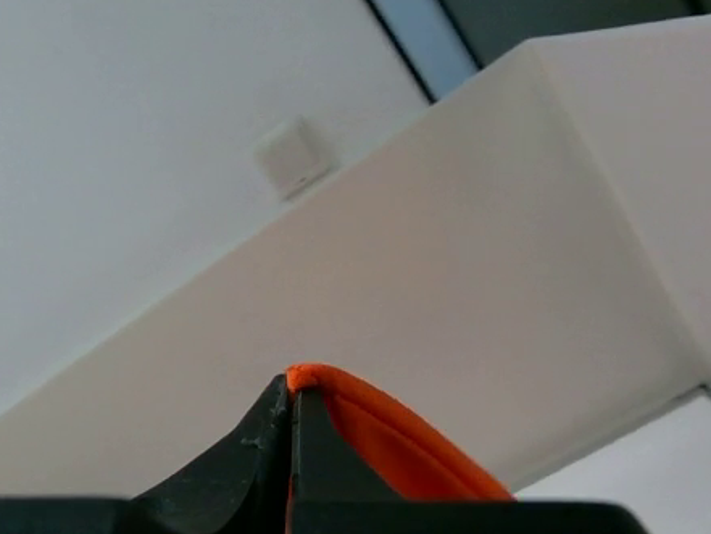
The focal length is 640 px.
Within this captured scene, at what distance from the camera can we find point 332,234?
86.5cm

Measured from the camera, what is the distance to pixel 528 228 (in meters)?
0.867

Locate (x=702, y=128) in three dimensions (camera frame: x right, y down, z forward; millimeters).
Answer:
(291, -116, 553)

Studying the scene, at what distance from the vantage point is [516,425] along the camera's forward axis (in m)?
0.964

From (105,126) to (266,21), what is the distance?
0.261m

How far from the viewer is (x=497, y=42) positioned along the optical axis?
97.2cm

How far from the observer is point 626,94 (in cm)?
64.2

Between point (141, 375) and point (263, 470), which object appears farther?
point (141, 375)

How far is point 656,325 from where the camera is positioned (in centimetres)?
91.4

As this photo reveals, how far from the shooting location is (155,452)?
96.9 cm

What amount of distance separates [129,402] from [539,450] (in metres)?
0.635

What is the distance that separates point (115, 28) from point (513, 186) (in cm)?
55.9

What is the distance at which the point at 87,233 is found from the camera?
2.974 feet

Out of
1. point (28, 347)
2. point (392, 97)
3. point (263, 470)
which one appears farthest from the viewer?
point (28, 347)

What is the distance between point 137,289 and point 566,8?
0.769 meters

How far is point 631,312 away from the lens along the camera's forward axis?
0.907 meters

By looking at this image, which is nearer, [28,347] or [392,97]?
[392,97]

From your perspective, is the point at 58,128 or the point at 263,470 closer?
the point at 263,470

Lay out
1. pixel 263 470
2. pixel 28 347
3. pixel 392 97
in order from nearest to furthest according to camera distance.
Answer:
pixel 263 470 < pixel 392 97 < pixel 28 347

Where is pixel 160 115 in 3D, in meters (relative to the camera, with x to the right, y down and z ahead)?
(-0.265, -0.205, 0.858)

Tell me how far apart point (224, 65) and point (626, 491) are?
0.770 meters

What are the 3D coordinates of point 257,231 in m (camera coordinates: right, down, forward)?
(-0.136, -0.048, 0.874)

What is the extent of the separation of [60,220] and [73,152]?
0.335 feet
